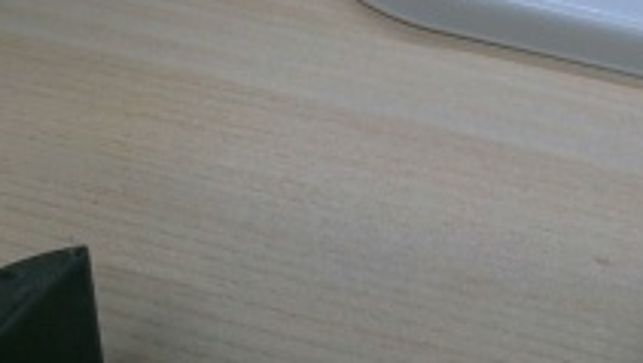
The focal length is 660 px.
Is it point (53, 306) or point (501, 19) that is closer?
point (53, 306)

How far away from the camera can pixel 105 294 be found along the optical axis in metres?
0.105

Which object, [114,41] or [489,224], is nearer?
[489,224]

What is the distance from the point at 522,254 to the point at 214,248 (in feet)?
0.164

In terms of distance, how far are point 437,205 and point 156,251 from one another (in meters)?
0.047

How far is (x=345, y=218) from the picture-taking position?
0.110 m

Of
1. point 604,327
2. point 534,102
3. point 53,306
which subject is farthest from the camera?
point 534,102

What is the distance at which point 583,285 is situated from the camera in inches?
4.03

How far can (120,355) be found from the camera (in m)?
0.100

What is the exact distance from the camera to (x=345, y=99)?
0.405ft

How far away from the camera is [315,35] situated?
13.2 cm

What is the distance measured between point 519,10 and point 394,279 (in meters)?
0.056

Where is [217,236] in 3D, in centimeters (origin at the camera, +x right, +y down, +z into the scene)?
(-1.7, 0.9, 11.0)

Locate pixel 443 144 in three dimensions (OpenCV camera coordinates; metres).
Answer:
(0.022, -0.006, 0.117)

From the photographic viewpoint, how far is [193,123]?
0.122 metres

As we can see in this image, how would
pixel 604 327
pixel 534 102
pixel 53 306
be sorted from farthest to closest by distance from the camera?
1. pixel 534 102
2. pixel 604 327
3. pixel 53 306

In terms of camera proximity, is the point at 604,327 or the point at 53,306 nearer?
the point at 53,306

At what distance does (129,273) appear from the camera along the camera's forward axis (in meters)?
0.107

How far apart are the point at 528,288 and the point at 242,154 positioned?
0.176 feet

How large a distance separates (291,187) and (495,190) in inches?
1.37

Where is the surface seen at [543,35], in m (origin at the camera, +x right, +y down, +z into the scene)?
(0.042, -0.027, 0.125)

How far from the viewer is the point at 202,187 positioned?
0.115 m
